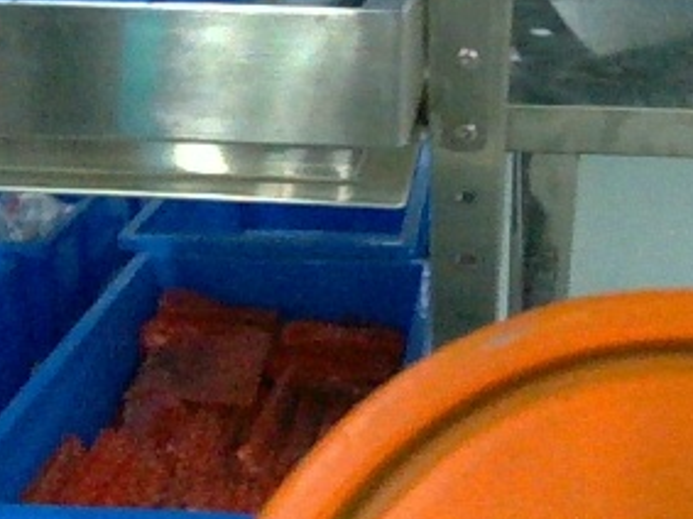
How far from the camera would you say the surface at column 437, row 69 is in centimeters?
60 centimeters
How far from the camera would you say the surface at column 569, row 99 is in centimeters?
70 centimeters
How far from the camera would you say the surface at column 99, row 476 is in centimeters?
90 centimeters
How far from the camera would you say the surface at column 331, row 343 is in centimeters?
107 centimeters
